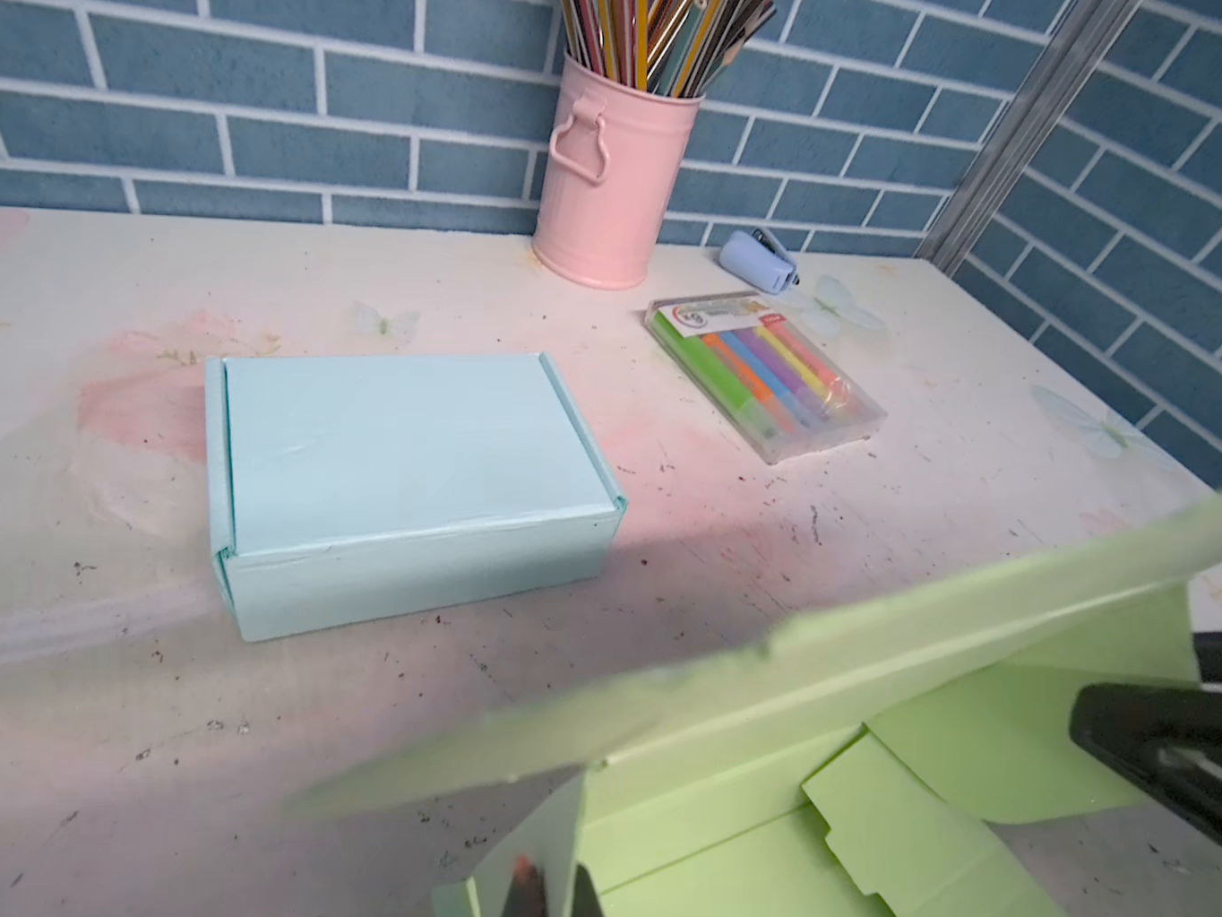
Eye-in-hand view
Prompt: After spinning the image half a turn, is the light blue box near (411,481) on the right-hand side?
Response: yes

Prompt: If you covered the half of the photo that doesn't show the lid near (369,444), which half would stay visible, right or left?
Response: left

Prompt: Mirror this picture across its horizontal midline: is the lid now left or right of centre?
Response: left

